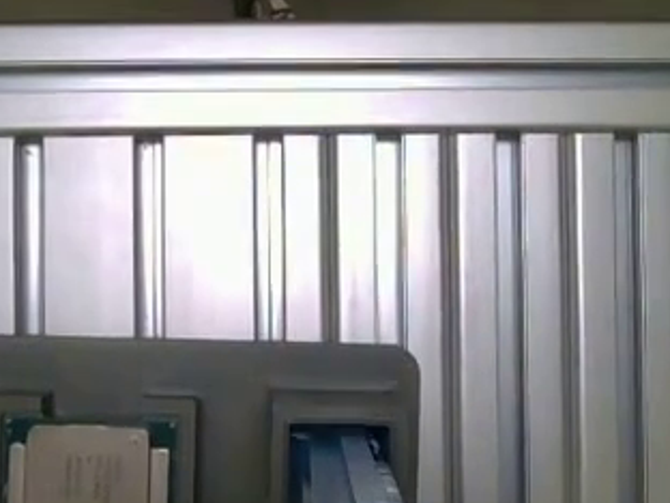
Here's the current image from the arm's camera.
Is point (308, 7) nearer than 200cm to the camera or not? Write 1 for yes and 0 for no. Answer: 1
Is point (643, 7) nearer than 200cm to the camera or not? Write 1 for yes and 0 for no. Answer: 1
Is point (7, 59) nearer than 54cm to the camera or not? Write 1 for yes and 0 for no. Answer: 1
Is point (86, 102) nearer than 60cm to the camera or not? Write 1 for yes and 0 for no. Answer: 1
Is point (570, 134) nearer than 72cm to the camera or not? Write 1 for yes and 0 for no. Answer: 1
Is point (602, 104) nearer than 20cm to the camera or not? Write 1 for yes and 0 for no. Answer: 0
